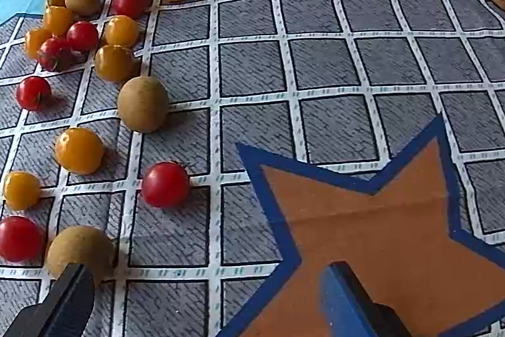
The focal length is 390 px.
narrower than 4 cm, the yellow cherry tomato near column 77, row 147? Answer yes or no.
yes

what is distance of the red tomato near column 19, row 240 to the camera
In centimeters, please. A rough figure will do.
16

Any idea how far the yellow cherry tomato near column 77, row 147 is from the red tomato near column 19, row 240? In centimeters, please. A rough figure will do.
5

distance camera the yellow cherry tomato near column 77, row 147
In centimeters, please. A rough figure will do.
17

